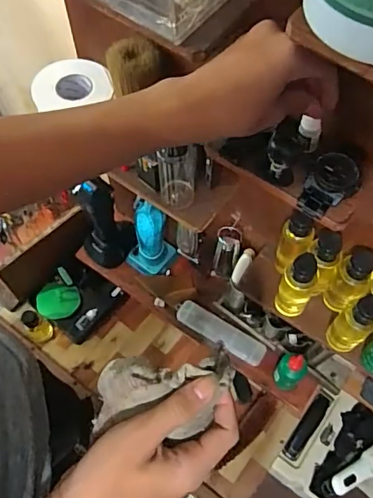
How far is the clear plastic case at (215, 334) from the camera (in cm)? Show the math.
Endpoints: (178, 307), (263, 358)
True span ≈ 16.4 cm
Apparent span = √((263 - 178)² + (358 - 307)²) = 99 px
Focal length ≈ 470 px
Depth = focal length × true span / apparent span = 470 × 16.4 / 99 = 77.9 cm
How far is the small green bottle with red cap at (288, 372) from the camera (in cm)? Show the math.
Endpoints: (288, 353), (288, 390)
True span ≈ 5.8 cm
Apparent span = 390 - 353 = 37 px
Depth = focal length × true span / apparent span = 470 × 5.8 / 37 = 73.7 cm
